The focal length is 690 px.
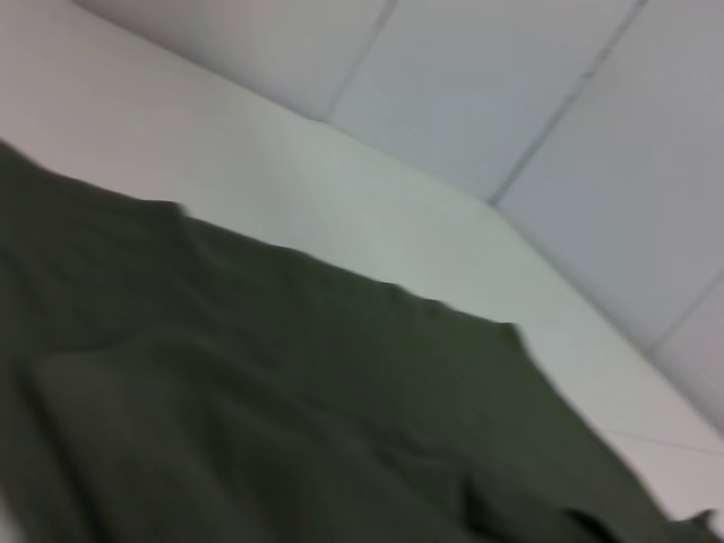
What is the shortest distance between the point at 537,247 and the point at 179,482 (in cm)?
97.4

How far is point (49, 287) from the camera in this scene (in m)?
0.358

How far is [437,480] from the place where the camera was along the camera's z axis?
41.2 cm

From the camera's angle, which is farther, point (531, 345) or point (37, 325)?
point (531, 345)

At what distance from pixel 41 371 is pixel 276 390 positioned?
13.1cm

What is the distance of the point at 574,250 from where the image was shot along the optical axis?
113.4 cm

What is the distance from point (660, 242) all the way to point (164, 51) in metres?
0.742

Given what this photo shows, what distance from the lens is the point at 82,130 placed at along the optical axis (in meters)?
0.539

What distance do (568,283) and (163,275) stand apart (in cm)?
81.5

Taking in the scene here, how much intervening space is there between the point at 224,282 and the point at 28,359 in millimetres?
168

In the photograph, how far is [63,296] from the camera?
0.358m

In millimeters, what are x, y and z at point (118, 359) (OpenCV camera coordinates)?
(-117, 41, 342)

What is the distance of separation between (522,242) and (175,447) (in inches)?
36.06

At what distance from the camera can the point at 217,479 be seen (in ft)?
1.035

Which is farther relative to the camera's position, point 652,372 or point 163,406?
point 652,372

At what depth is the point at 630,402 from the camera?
2.535 feet

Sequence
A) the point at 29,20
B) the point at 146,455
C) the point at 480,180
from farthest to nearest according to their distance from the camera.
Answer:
the point at 480,180 > the point at 29,20 > the point at 146,455

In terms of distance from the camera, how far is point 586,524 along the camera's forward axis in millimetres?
458

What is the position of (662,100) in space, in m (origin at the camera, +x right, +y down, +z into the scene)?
(0.472, -0.270, 1.068)

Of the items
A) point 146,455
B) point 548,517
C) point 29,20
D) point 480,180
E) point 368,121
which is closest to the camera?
point 146,455

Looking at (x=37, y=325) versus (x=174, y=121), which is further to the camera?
(x=174, y=121)

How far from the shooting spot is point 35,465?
0.266 meters

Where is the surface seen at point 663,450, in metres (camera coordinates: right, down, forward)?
(0.311, 0.177, 0.703)
